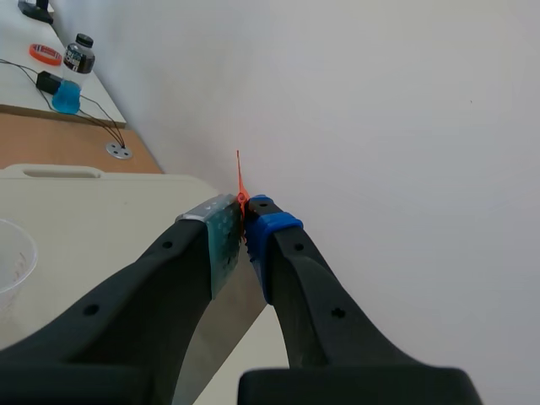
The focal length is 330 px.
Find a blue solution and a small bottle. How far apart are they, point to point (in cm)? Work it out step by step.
Blue solution: pixel (66, 99), depth ≈ 92.3 cm
Small bottle: pixel (79, 58), depth ≈ 85.5 cm
Gap in the image plane ≈ 11.6 cm
Depth gap = 92.3 − 85.5 = 6.8 cm
Distance = √(gap in the image plane² + depth gap²) = √(11.6² + 6.8²) = 13.4 cm
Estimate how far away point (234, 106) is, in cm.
80.3
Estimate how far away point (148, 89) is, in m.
1.010
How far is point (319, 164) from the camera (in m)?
0.675
